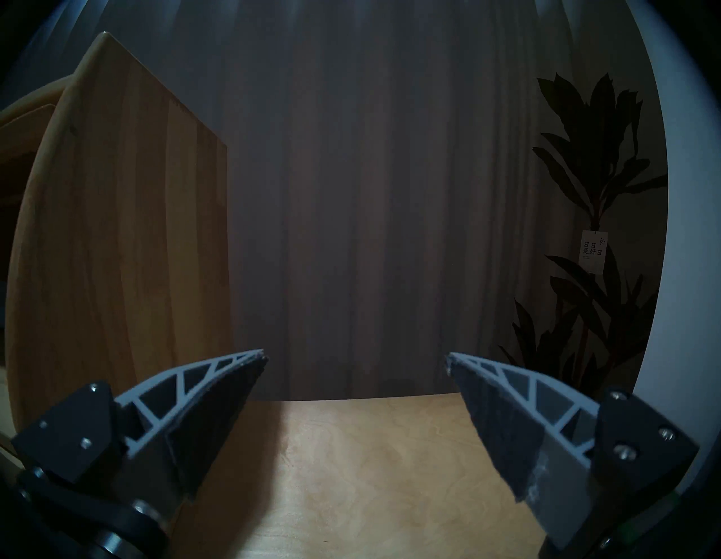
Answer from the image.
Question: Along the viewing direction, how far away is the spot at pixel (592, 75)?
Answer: 0.908 metres.

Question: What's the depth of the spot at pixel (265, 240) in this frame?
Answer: 0.932 metres.

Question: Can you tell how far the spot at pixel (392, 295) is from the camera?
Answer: 0.996 metres.

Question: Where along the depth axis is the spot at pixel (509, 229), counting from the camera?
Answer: 0.995 metres.

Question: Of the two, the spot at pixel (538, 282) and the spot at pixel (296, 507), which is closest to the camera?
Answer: The spot at pixel (296, 507).

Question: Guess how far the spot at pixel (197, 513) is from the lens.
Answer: 0.220 metres.

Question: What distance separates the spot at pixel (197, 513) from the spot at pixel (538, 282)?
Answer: 1.248 metres.

